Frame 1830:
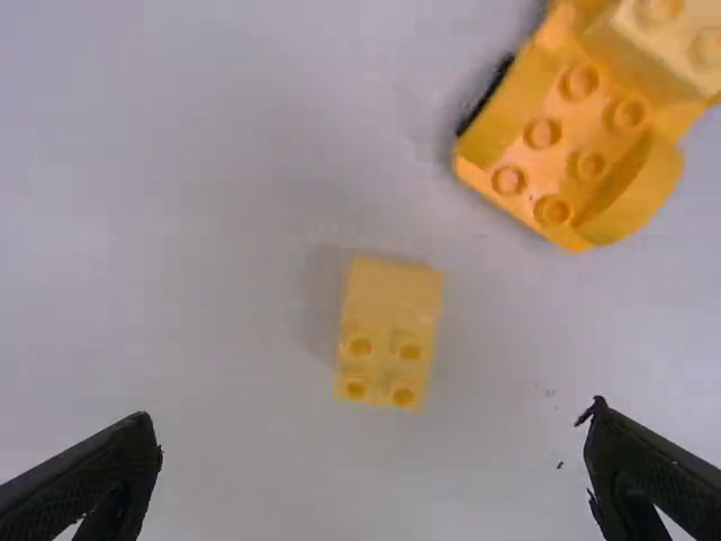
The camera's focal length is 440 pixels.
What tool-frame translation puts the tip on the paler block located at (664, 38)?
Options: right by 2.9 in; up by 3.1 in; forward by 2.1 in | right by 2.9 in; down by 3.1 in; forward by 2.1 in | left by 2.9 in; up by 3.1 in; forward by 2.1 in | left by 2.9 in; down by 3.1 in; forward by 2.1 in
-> right by 2.9 in; up by 3.1 in; forward by 2.1 in
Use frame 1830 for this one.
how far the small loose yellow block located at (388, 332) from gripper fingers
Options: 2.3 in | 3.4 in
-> 2.3 in
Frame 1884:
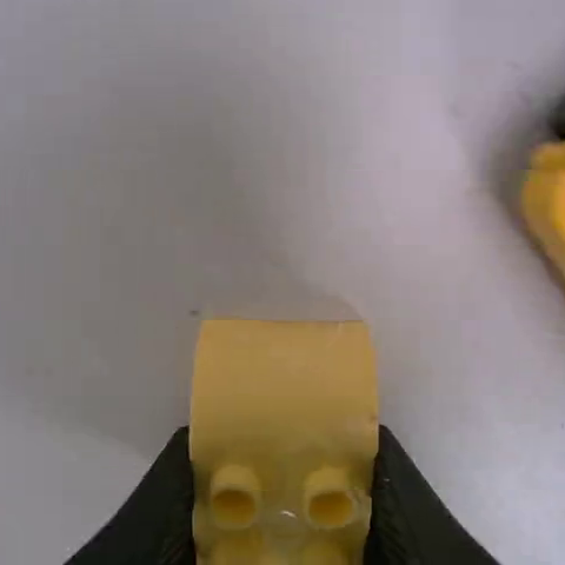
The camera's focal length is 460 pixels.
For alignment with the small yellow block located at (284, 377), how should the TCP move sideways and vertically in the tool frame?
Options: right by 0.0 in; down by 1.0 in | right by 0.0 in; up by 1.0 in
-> right by 0.0 in; up by 1.0 in
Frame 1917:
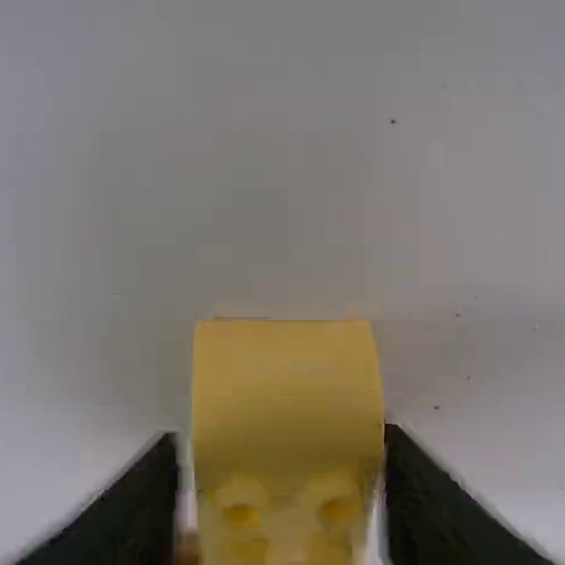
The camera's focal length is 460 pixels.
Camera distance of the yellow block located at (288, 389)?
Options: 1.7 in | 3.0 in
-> 3.0 in
